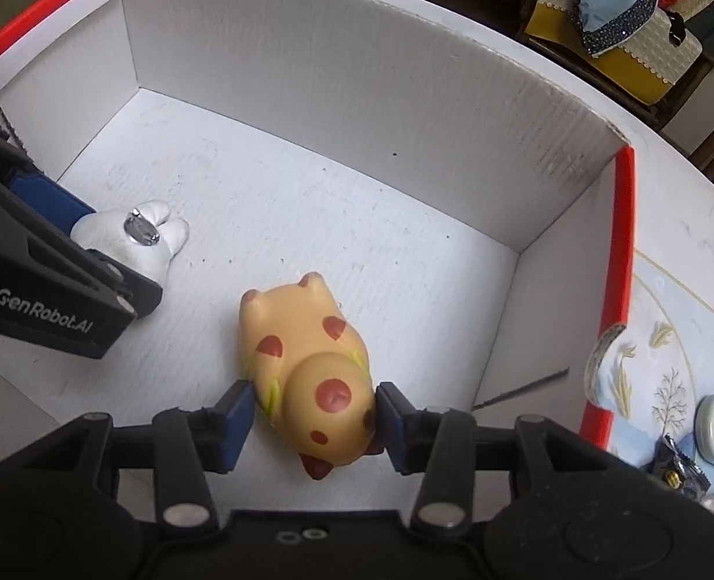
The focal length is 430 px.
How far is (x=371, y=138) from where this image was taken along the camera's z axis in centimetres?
22.3

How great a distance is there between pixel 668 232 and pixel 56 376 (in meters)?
0.445

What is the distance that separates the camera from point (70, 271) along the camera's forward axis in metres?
0.097

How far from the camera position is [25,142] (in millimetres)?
168

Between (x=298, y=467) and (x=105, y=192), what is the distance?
18.2 centimetres

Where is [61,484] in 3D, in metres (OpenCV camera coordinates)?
(-0.047, 0.032, 0.053)

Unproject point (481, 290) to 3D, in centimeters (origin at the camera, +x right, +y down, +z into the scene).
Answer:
(7.0, 0.0, 23.5)

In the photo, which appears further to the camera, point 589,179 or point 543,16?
point 543,16

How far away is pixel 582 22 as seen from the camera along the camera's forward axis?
3.882ft

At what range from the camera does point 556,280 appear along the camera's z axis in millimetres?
179

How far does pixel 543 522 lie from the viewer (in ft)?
0.175

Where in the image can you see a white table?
[703,219]

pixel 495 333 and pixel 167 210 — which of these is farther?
pixel 495 333

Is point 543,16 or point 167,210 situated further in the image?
point 543,16

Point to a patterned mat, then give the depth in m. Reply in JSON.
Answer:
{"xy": [674, 358], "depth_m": 0.253}

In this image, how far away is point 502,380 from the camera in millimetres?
188

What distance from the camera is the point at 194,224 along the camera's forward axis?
217mm

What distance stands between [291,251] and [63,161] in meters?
0.151

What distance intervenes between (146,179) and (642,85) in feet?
6.204
